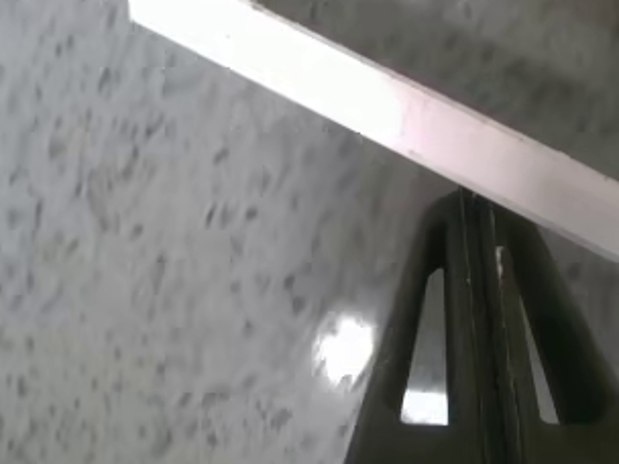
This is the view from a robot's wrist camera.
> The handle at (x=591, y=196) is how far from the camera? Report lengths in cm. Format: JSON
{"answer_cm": 9.6}
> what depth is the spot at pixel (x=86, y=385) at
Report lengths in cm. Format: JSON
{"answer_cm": 17.4}
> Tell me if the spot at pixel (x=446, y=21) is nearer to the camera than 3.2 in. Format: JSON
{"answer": false}
